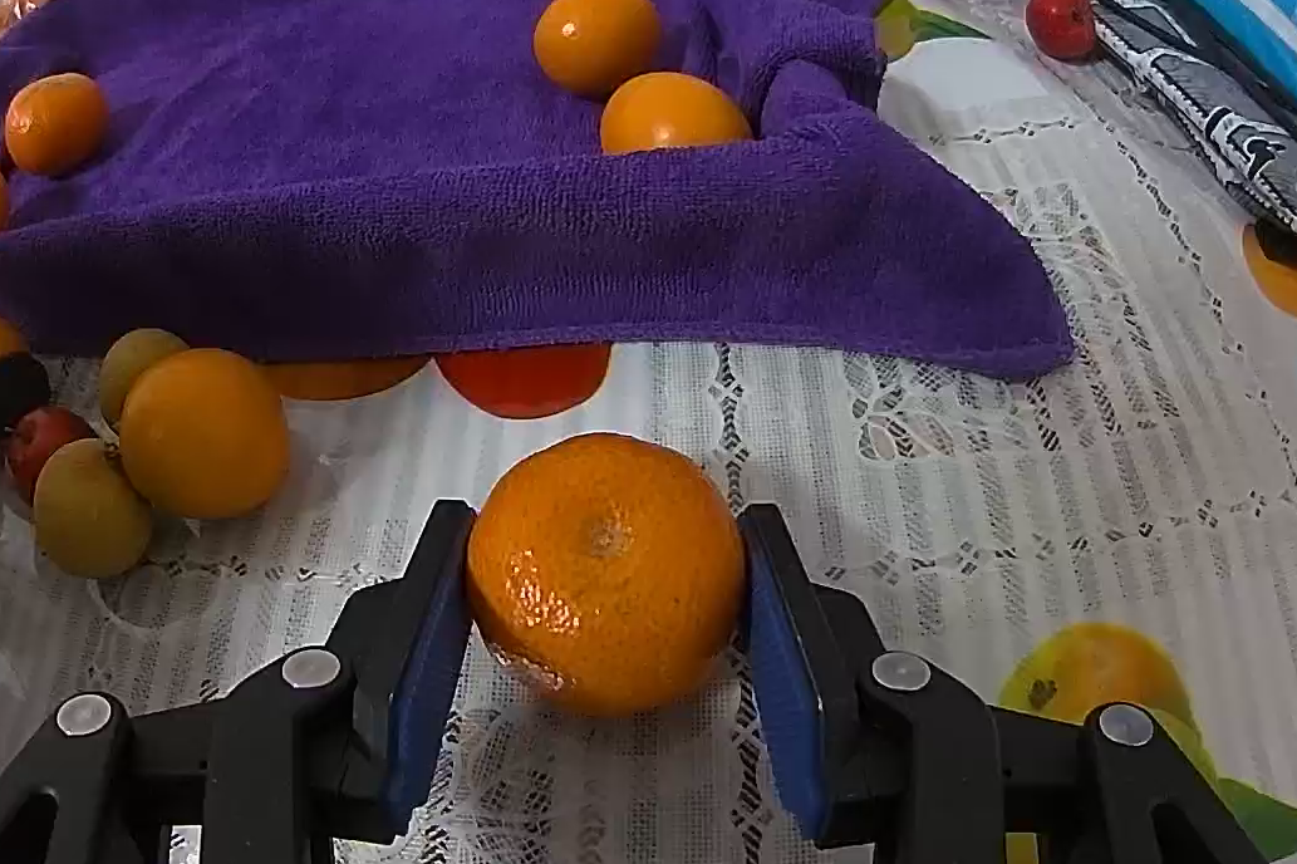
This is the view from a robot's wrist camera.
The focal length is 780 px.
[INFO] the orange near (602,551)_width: 4 centimeters
